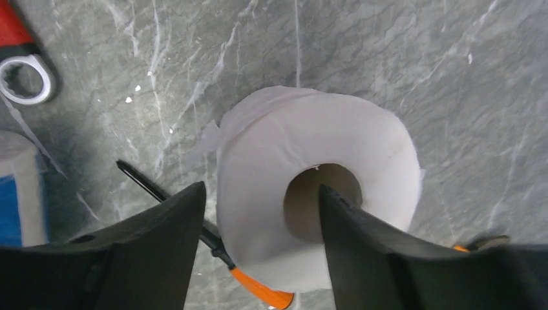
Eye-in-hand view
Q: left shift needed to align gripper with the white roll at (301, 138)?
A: No
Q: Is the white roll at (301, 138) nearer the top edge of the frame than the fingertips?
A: Yes
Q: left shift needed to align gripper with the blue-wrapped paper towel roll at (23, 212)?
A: Yes
